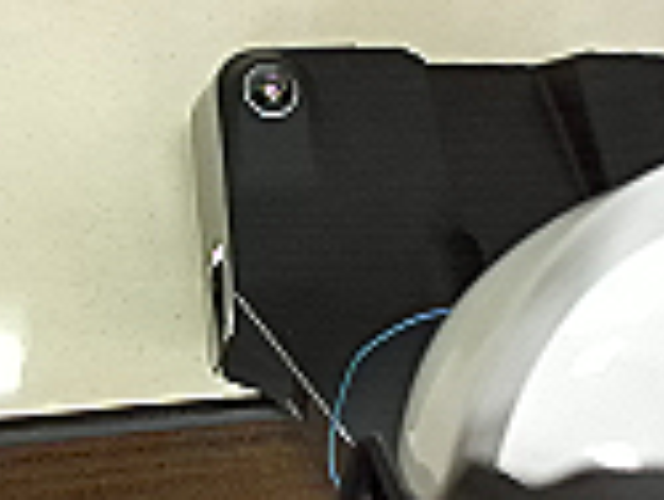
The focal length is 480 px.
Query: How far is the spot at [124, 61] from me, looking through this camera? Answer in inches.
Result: About 28.7 inches from the camera.
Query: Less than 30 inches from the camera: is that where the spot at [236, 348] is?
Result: yes
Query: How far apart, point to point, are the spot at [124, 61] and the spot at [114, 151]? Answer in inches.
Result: I'd say 5.6 inches.
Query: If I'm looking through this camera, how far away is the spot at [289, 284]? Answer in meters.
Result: The depth is 0.425 meters.
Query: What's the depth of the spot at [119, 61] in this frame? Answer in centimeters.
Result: Approximately 72.7 centimeters.
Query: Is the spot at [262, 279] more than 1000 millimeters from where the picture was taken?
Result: no
